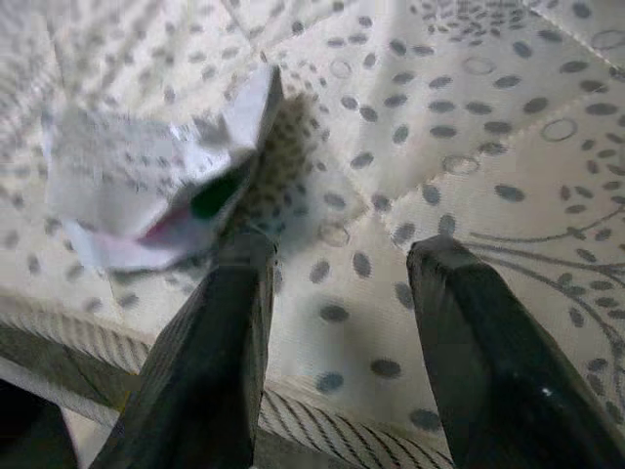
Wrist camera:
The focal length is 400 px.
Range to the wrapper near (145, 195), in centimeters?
The camera is separated from the wrapper near (145, 195) by 14.6 centimeters.
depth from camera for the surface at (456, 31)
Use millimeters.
The surface at (456, 31) appears at a camera distance of 163 millimeters.
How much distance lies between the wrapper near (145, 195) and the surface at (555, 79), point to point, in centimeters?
The surface at (555, 79) lies at a distance from the wrapper near (145, 195) of about 15.5 centimeters.
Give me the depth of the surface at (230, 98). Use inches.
The surface at (230, 98) lies at roughly 6.9 inches from the camera.
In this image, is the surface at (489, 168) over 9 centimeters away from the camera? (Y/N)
Y
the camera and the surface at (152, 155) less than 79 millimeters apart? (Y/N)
N
